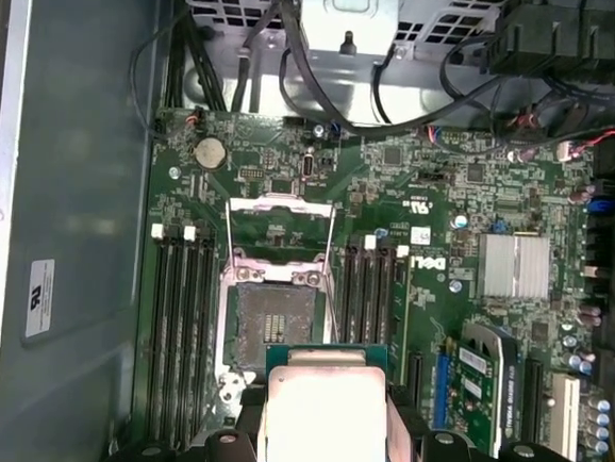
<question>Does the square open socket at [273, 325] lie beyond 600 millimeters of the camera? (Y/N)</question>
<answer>N</answer>
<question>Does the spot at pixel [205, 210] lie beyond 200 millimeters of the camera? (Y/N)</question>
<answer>Y</answer>
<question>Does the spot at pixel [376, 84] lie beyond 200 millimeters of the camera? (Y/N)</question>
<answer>Y</answer>
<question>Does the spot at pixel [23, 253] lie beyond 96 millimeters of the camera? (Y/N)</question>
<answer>Y</answer>
